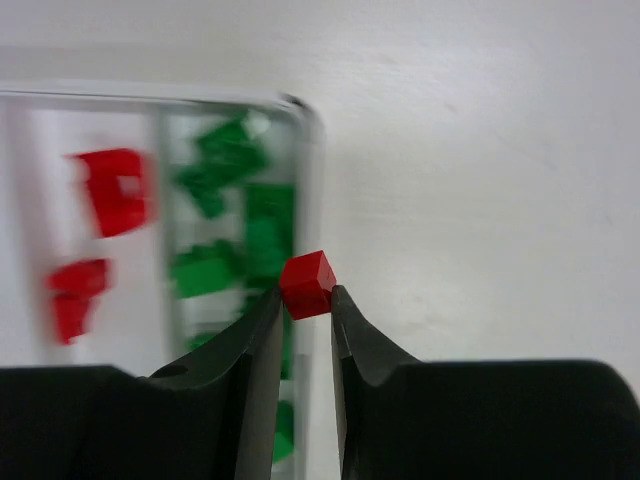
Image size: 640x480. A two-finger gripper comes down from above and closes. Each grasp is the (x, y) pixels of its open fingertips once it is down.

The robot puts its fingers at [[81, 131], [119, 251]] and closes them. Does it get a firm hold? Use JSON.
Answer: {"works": true}

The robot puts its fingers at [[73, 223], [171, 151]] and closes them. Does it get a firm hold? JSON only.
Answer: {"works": false, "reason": "slips"}

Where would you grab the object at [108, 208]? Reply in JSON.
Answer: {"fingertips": [[90, 122], [148, 249]]}

